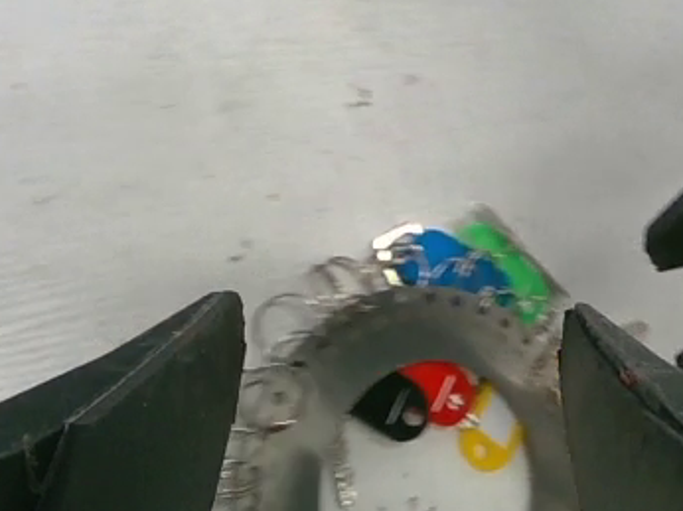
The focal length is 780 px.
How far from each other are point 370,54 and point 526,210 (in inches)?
3.57

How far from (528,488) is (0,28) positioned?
0.774 feet

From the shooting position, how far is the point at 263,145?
0.896ft

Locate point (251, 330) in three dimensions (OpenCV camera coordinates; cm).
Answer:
(-2.8, 2.4, 25.4)

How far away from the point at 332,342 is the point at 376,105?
9.6 centimetres

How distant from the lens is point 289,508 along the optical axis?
24.4cm

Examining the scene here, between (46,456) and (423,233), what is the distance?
0.703ft

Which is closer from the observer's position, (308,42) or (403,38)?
(308,42)

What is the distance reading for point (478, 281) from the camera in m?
0.284

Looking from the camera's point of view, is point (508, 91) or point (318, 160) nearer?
point (318, 160)

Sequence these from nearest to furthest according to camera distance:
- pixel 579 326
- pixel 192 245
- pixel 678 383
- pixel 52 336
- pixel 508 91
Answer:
pixel 678 383 → pixel 579 326 → pixel 52 336 → pixel 192 245 → pixel 508 91

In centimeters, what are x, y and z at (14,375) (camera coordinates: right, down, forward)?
(-8.8, 3.3, 22.2)

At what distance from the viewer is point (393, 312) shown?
0.269m

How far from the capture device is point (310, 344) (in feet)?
0.855

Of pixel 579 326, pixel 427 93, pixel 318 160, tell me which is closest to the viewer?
pixel 579 326

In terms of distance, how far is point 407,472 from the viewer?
26.6cm

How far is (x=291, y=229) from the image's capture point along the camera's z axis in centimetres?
27.0

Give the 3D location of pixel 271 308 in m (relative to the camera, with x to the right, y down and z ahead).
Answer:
(-0.022, 0.017, 0.259)

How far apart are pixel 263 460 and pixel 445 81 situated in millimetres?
167

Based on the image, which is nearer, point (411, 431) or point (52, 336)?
point (52, 336)

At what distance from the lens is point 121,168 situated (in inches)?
9.81

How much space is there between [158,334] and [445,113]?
214mm

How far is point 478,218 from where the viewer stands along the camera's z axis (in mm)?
307
